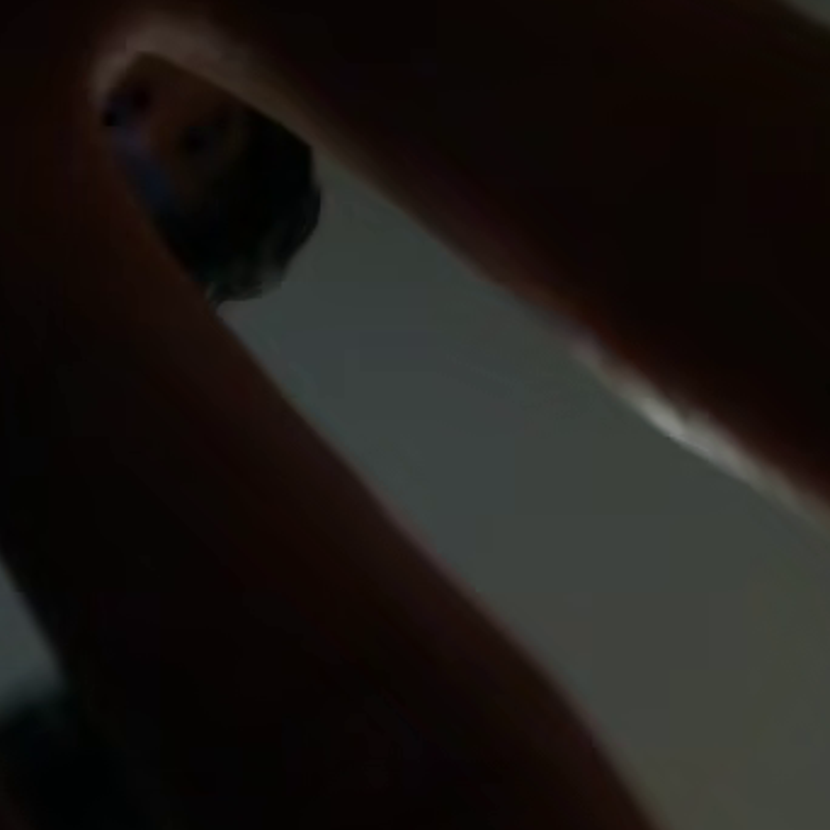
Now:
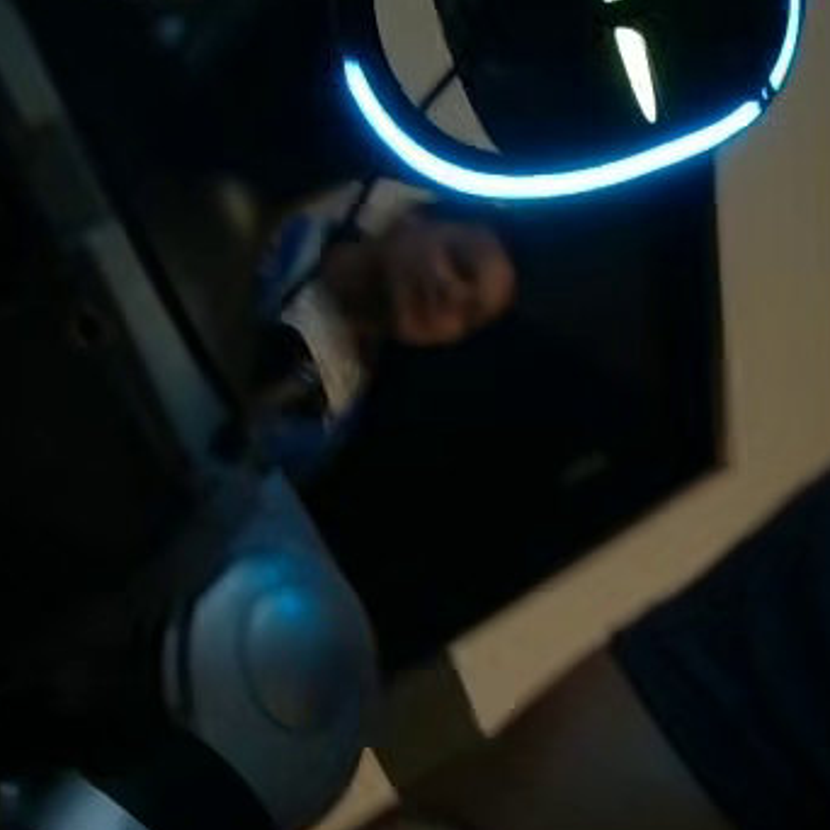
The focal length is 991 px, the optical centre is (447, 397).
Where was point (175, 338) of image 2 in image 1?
moved
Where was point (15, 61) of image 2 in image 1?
moved
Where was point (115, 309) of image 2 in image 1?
moved
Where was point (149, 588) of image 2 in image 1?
moved
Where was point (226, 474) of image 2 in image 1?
moved
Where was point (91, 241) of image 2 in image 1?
moved
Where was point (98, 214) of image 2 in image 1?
moved
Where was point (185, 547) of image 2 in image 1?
moved
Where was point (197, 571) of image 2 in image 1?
moved
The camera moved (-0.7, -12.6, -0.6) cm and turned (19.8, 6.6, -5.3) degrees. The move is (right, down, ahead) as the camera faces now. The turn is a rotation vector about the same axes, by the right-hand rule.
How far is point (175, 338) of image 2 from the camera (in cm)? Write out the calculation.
Same point in image 1: it moved, so can't triangulate
Estimated depth ≈ 10.7 cm
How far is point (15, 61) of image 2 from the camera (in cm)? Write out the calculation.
Same point in image 1: it moved, so can't triangulate
Estimated depth ≈ 9.5 cm
